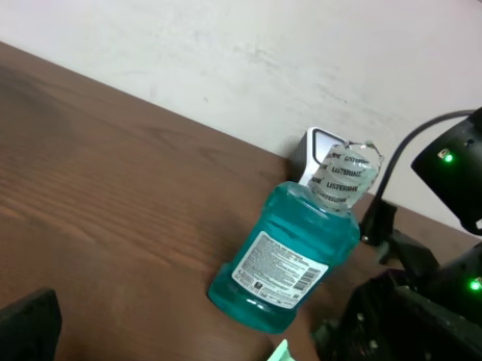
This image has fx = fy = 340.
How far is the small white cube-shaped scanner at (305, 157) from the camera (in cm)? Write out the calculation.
True size ~ 9.4 cm
Endpoints: (290, 175), (329, 133)
Apparent size = sqrt((329 - 290)**2 + (175 - 133)**2) = 57 px
Distance from the camera = focal length * true size / apparent size = 340 * 9.4 / 57 = 56.1 cm
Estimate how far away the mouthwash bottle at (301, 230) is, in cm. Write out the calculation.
True size ~ 7.3 cm
Endpoints: (264, 204), (344, 260)
Apparent size = sqrt((344 - 264)**2 + (260 - 204)**2) = 98 px
Distance from the camera = focal length * true size / apparent size = 340 * 7.3 / 98 = 25.3 cm
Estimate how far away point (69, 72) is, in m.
0.557
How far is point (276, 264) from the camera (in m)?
0.257
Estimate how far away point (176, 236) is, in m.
0.354
